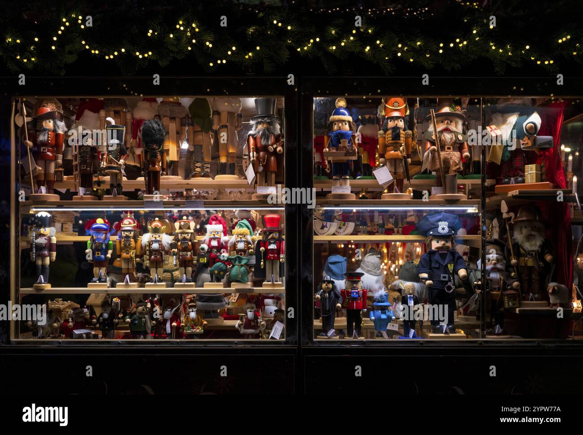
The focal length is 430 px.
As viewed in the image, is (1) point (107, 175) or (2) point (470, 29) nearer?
(2) point (470, 29)

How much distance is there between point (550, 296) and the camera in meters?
3.59

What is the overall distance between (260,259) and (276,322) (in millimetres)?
552

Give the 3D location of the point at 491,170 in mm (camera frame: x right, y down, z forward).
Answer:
(1727, -404, 3678)

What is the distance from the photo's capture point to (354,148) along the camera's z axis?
3701 mm

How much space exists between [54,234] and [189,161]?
1323 millimetres

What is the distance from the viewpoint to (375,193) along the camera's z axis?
3.76 metres

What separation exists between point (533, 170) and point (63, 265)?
4133 millimetres

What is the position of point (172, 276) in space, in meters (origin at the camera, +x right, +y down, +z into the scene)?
(-1.05, 0.52, 3.77)

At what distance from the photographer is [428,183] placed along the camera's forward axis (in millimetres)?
3754

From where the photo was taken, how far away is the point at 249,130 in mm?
3793

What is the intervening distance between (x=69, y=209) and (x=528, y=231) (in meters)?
3.96

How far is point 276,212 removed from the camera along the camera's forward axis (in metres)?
3.65

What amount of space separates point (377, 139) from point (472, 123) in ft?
2.67

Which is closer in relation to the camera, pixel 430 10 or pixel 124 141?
pixel 430 10

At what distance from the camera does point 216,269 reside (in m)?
3.75

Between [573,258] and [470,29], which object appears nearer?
[470,29]

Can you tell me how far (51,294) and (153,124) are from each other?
1.69 metres

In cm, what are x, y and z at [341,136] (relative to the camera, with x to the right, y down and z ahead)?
(43, -70, 367)

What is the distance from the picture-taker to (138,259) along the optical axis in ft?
12.5

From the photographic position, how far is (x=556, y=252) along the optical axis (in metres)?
3.67
